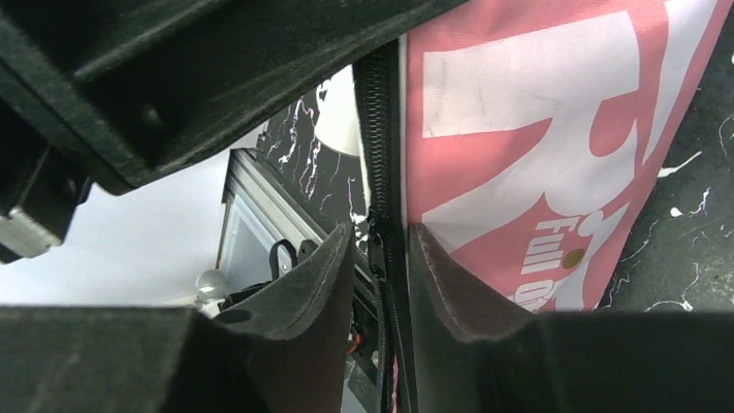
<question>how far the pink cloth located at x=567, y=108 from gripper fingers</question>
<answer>~71 millimetres</answer>
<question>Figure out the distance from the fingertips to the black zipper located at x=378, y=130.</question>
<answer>~44 millimetres</answer>
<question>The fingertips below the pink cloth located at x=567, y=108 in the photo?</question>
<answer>yes</answer>
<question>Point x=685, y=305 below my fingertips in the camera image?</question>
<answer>yes</answer>
